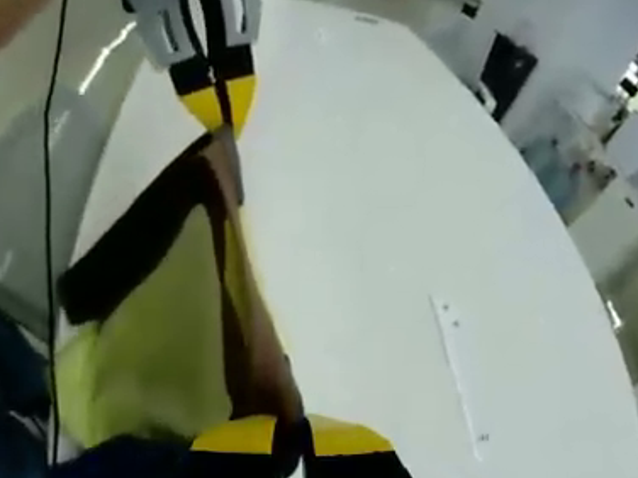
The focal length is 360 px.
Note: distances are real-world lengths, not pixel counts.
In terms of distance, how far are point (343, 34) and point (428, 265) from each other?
109.8 centimetres

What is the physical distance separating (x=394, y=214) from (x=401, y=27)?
4.857 ft

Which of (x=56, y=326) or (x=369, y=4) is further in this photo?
(x=369, y=4)

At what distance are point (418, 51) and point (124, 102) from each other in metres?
1.274

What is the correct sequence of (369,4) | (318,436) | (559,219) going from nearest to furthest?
(318,436) < (559,219) < (369,4)

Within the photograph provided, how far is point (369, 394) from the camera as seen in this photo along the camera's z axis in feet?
1.502

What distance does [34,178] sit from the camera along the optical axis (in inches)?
17.03

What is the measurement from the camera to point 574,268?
0.786 metres

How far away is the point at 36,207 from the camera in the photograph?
426 millimetres

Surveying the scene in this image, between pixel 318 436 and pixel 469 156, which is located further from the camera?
pixel 469 156

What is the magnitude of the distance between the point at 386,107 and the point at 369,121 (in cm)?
11.8

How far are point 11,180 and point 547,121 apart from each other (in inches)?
120.16

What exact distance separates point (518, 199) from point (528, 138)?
6.937 ft

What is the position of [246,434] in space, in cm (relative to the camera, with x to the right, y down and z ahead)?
(-2.0, 5.5, 8.8)

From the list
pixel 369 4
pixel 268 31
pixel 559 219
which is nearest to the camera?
pixel 559 219

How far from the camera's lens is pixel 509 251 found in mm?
733

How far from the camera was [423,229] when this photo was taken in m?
0.687

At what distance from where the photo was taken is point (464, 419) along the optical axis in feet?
1.527

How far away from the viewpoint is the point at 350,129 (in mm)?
831

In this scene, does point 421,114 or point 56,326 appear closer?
point 56,326

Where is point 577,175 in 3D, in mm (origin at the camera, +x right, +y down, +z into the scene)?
(1867, -483, 2076)

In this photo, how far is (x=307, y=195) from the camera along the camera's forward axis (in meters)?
0.656

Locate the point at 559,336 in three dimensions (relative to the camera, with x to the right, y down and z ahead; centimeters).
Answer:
(51.7, 19.7, 62.4)
